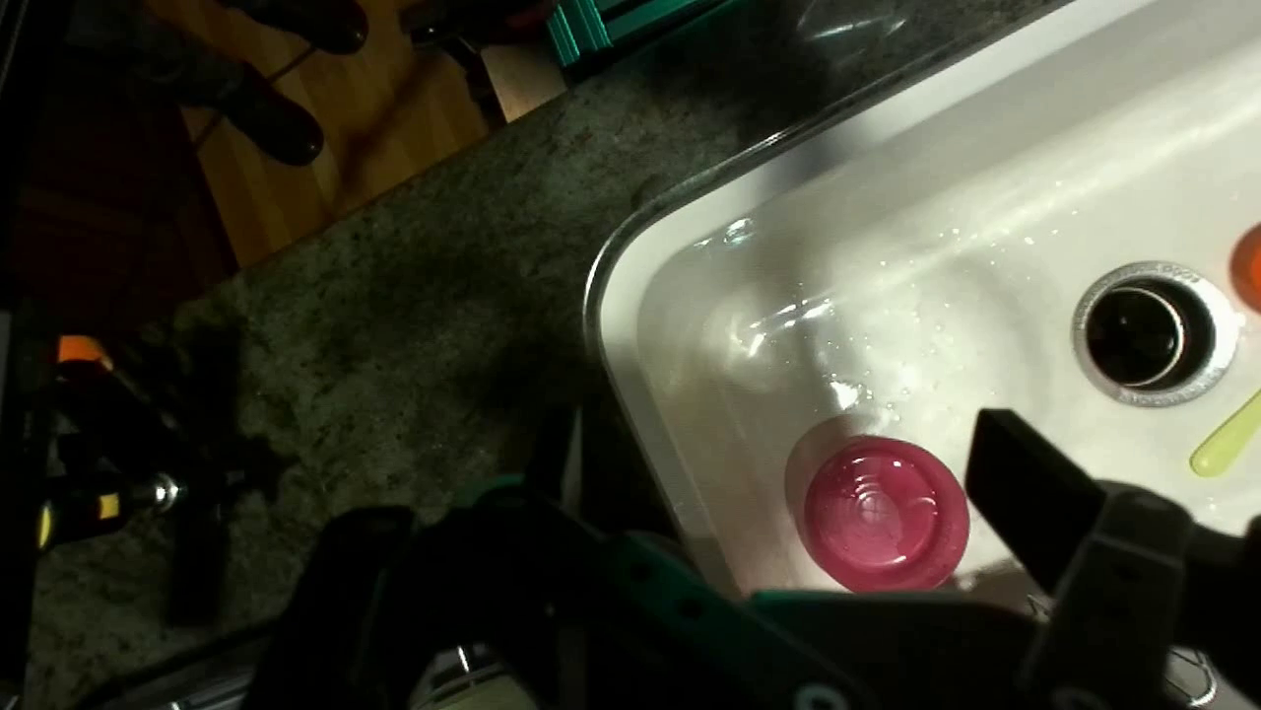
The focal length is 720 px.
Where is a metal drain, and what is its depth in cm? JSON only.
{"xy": [1211, 346], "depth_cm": 55.5}
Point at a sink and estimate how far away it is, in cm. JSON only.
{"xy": [996, 320], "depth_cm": 58.2}
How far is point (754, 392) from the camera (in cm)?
60.5
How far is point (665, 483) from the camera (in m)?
0.433
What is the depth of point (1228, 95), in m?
0.552
